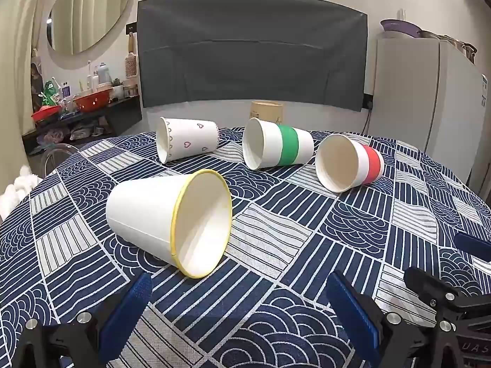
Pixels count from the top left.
Of the pair the yellow-rimmed cup at [168, 222] and the heart-print cup at [188, 139], the one farther out is the heart-print cup.
From the image, the width of the green-banded cup at [276, 144] is estimated at 59 mm.
